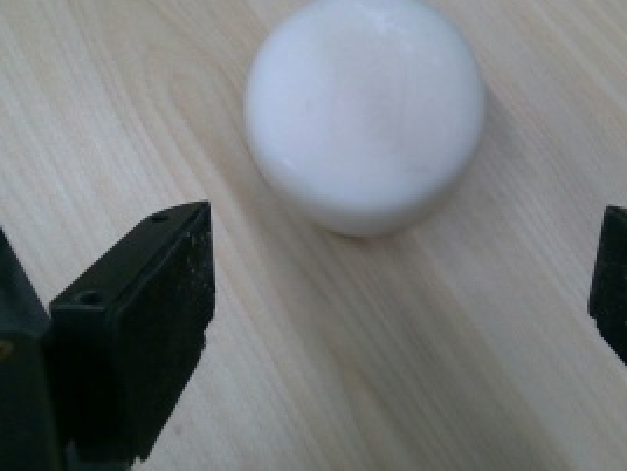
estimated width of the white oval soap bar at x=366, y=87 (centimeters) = 6.3
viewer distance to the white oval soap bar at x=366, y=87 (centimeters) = 13.0
